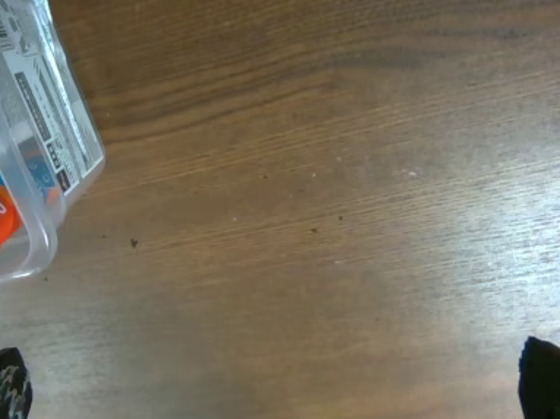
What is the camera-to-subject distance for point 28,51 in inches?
8.19

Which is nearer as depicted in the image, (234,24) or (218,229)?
(234,24)

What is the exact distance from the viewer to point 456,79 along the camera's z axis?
252 mm

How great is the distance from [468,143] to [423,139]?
0.025 meters

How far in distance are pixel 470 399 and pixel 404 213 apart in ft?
0.526

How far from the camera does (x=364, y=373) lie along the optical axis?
342 mm

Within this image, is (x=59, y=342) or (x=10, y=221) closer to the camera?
(x=10, y=221)

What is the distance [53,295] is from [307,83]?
22.7 centimetres

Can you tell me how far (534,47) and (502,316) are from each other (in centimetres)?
16.9

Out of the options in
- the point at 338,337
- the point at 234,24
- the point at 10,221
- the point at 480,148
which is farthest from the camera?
the point at 338,337

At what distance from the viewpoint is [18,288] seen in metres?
0.323

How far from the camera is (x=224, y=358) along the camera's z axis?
1.121 feet

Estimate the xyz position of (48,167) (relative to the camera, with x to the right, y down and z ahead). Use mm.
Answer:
(-103, -19, 206)

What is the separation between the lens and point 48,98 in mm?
217

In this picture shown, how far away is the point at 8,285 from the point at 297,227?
0.208m

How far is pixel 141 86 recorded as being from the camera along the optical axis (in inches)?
10.18

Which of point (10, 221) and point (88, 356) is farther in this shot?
point (88, 356)

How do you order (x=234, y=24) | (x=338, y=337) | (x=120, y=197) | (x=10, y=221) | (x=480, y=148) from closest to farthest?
(x=10, y=221)
(x=234, y=24)
(x=480, y=148)
(x=120, y=197)
(x=338, y=337)

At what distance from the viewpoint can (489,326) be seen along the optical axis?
0.320 meters

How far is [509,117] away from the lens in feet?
0.851

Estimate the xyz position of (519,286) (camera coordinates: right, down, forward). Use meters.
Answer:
(0.150, 0.049, 0.306)

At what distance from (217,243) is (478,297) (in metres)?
0.171

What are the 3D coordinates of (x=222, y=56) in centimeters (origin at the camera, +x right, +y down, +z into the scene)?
(-3.1, -8.2, 25.0)
